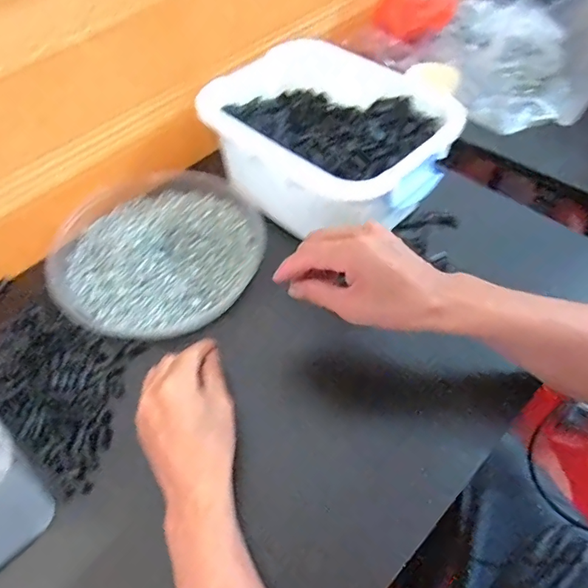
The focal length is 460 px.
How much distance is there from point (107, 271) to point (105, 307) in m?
0.05

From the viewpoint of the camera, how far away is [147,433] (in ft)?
1.18

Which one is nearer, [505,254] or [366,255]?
[366,255]

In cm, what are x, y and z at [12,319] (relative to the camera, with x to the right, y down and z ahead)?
(-30.6, 2.8, 48.6)

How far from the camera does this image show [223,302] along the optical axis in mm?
487

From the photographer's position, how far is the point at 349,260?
355mm

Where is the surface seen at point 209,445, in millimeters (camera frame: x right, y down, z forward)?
(-66, 119, 351)

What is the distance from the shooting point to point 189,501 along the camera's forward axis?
0.33m

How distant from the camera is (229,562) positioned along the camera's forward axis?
1.005 ft

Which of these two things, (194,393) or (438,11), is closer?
(194,393)

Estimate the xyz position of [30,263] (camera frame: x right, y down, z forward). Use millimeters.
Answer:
(-317, -36, 544)

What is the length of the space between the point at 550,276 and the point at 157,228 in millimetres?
467

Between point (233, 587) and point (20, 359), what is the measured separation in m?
0.31

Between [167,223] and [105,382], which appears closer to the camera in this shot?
[105,382]

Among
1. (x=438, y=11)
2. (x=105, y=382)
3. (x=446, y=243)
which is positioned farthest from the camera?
(x=438, y=11)

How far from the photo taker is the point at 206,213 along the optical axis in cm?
54.3

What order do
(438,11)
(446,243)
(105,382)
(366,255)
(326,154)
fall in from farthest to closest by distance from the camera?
(438,11)
(446,243)
(326,154)
(105,382)
(366,255)

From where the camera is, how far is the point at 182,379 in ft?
1.20

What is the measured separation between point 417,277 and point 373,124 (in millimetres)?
236

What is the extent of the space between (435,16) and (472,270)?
42.9cm

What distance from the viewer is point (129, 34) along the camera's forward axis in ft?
1.94

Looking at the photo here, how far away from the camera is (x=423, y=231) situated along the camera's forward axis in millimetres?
578

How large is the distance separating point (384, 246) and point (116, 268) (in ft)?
0.98
